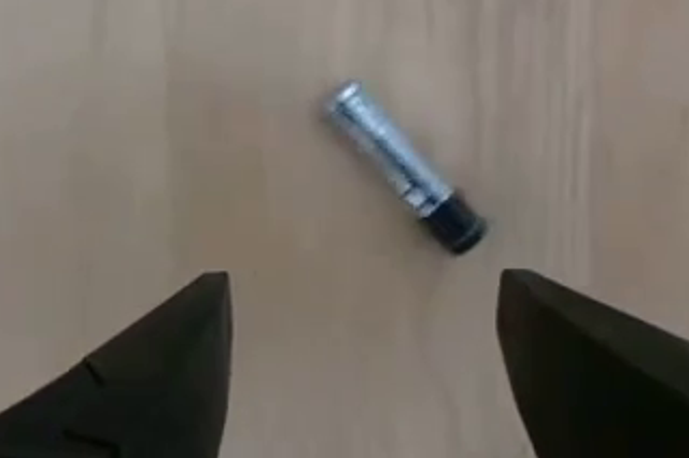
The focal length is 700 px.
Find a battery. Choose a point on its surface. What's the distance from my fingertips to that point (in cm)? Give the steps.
Where the fingertips would meet: pixel (367, 297), depth ≈ 10.9 cm
Battery: pixel (358, 117), depth ≈ 14.2 cm
Forward = object depth − fingertip depth = 14.2 − 10.9 = 3.3 cm
Right of the fingertips ≈ 0.1 cm
Down from the fingertips ≈ -3.1 cm
Total distance = √(forward² + right² + down²) = √(3.3² + 0.1² + (-3.1)²) = 4.5 cm
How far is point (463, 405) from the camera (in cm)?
15.0
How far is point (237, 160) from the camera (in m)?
0.14
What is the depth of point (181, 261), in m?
0.14
